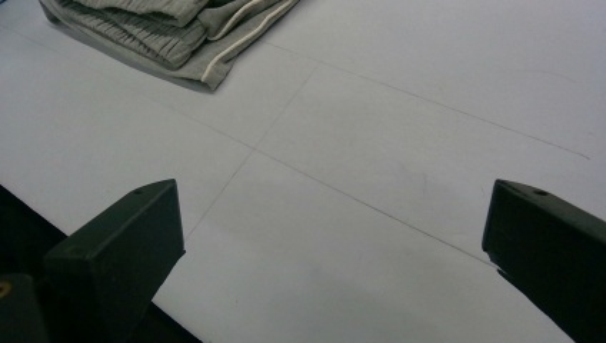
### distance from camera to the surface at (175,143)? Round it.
Approx. 22cm

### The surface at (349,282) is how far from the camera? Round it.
Approx. 17cm

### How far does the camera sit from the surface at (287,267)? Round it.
Approx. 17cm

